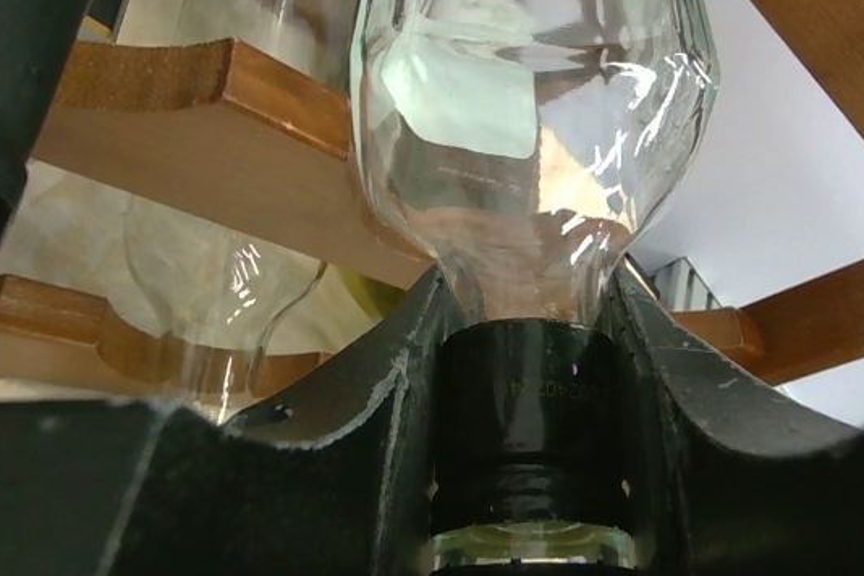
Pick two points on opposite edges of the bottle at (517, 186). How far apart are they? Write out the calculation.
Actual span ≈ 5.5 cm
Opposite edges: (363, 186), (675, 186)
Span in pixels = 675 - 363 = 312 px
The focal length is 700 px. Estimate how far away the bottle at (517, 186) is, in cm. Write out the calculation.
Depth = focal length * actual span / span in pixels = 700 * 5.5 / 312 = 12.3 cm
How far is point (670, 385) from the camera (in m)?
0.085
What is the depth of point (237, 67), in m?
0.118
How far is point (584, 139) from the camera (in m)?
0.114
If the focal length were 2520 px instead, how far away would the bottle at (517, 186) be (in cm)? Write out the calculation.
Depth = focal length * actual span / span in pixels = 2520 * 5.5 / 312 = 44.4 cm
